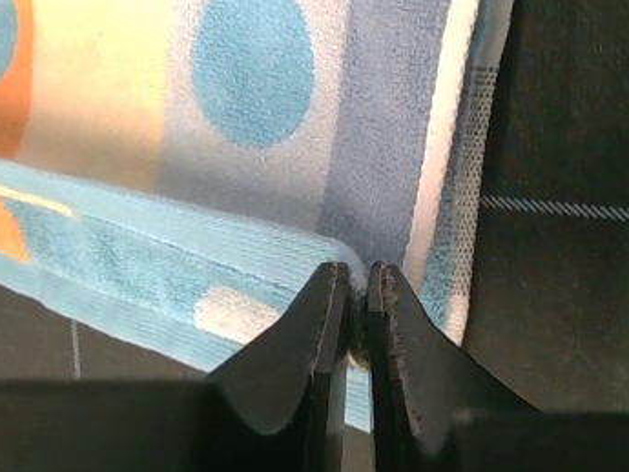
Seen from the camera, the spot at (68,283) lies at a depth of 0.26m.
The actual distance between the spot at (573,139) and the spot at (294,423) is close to 0.12m.
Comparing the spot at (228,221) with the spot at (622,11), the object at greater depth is the spot at (228,221).
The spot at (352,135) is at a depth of 0.18m.
